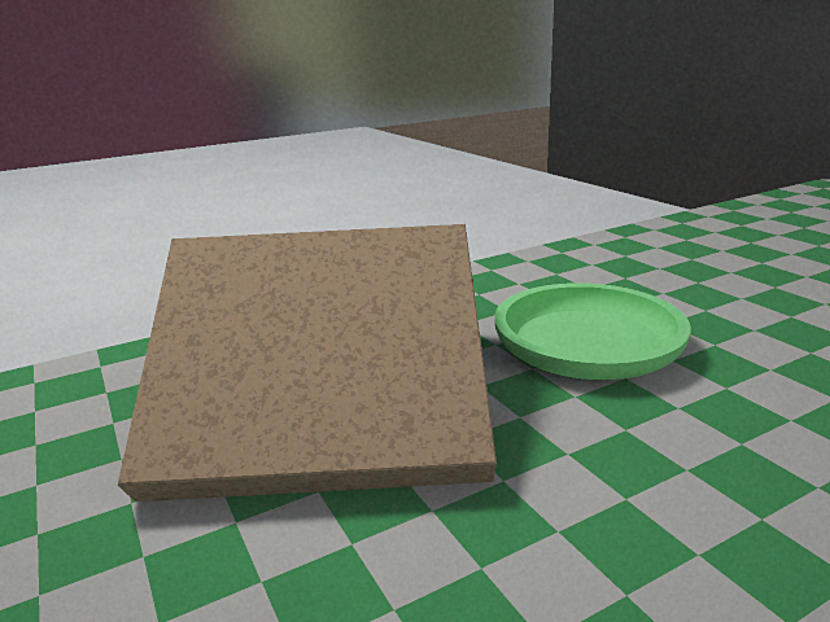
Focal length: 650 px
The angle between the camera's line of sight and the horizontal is 24°.
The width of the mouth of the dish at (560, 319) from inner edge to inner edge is 0.066 m.
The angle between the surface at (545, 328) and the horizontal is 0°.
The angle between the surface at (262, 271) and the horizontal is 30°.
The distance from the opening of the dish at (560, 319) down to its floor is 0.009 m.
